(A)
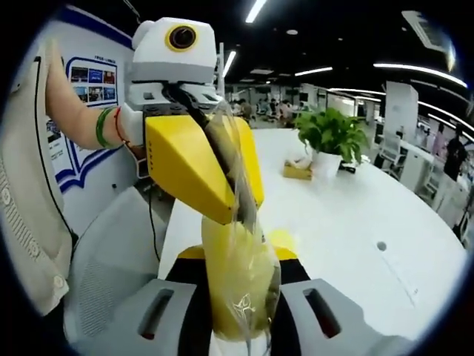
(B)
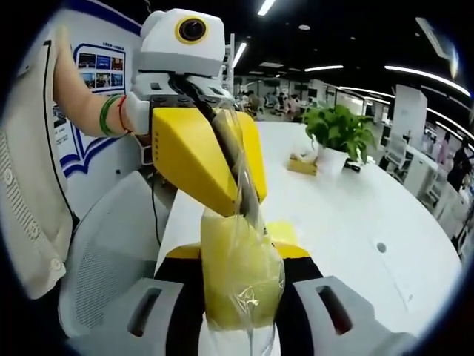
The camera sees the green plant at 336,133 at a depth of 48 cm.
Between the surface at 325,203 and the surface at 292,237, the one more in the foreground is the surface at 292,237.
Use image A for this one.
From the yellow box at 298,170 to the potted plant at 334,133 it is 22 cm.
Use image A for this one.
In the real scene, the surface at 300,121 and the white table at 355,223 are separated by 49 cm, point to point.
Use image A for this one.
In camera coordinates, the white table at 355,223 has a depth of 38 cm.
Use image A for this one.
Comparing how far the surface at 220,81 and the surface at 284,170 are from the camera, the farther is the surface at 220,81.
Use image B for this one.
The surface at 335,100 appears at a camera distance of 441 cm.
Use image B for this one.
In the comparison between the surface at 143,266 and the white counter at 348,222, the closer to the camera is the surface at 143,266.
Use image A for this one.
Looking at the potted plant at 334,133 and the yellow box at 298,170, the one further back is the yellow box.
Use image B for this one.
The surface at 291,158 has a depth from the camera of 66 cm.
